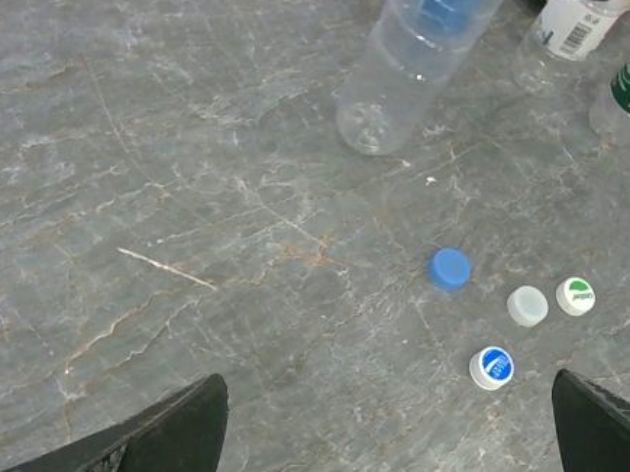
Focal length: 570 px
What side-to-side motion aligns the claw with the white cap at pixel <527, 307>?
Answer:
right by 10.8 centimeters
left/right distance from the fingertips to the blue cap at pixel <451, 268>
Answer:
right by 4.5 centimeters
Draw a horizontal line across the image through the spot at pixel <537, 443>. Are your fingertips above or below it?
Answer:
above
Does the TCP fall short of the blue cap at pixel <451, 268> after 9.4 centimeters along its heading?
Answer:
yes
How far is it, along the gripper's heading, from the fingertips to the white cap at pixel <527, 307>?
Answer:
about 21.8 centimeters
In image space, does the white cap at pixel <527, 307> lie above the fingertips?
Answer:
yes
